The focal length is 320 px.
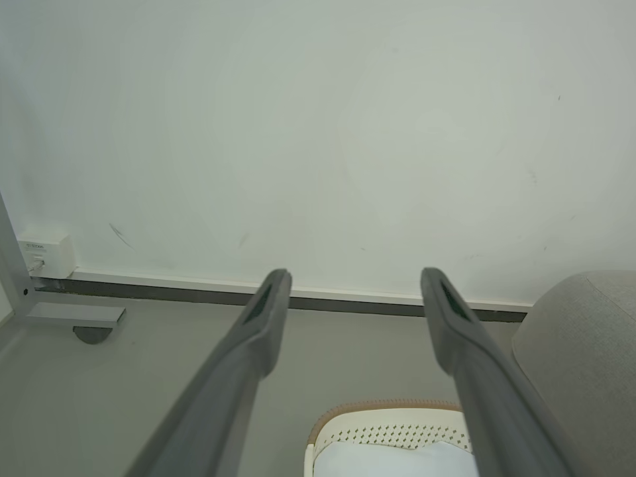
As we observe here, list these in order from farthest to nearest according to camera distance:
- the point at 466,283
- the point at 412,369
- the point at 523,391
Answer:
the point at 466,283 → the point at 412,369 → the point at 523,391

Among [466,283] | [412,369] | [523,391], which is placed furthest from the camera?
[466,283]

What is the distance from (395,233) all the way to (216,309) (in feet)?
1.559

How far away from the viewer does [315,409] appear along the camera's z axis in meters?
0.609

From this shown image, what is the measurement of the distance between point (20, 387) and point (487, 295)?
3.444 ft

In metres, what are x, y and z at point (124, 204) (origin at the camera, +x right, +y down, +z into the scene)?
(-0.402, -0.071, 0.707)

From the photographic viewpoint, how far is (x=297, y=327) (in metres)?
0.790

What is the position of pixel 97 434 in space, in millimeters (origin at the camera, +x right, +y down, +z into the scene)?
(-362, 322, 532)

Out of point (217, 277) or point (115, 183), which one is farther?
point (217, 277)

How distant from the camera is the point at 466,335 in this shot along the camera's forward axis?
0.073m

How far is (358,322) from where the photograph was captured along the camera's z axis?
0.826m

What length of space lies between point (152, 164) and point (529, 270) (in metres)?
0.938

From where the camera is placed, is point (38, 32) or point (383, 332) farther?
point (383, 332)

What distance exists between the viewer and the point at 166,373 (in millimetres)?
646

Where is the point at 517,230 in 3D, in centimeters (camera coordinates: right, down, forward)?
(49.5, -2.2, 75.7)

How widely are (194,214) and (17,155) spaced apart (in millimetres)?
339

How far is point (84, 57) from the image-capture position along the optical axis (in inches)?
22.82

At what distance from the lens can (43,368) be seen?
0.624 m

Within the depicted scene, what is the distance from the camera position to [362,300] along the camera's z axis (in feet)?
2.713

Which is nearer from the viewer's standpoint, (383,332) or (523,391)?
(523,391)

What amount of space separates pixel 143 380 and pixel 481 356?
713 mm

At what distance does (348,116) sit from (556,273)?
713 millimetres

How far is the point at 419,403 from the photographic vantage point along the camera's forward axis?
472mm
